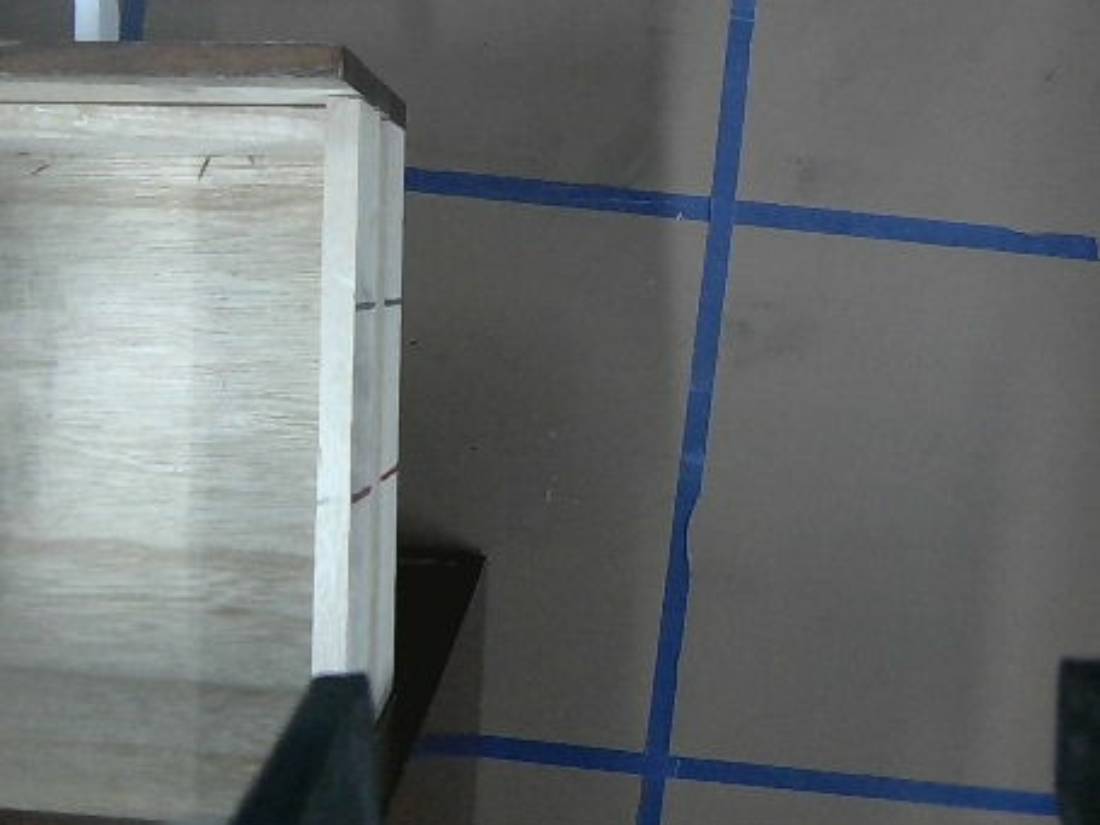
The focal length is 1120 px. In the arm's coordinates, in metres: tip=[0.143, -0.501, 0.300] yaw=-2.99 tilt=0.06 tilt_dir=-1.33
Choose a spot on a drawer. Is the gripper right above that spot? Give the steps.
Drawer: pixel (88, 422)
Going straight down, the gripper lands at: (664, 388)
Offset right in the picture ≈ -0.180 m
Offset up in the picture ≈ 0.011 m (as if seen from straight overhead; perspective puts the point's pixel below the landing spot)
Picture right, in the arm's axes = (cos(yaw), sin(yaw)) = (cos(-2.99), sin(-2.99)) = (-0.989, -0.151)
Picture up, in the arm's axes = (-sin(yaw), cos(yaw)) = (0.151, -0.989)
Move = offset right × picture right + offset up × picture up = -0.180 × (-0.989, -0.151) + 0.011 × (0.151, -0.989) = (0.180, 0.016) m
Target = tip + move = (0.143, -0.501) + (0.180, 0.016) = (0.323, -0.485) m
Distance to move = √(0.180² + 0.016²) = 0.181 m
Lined up (within 0.02 m)? 0.181 ≥ 0.02, so no
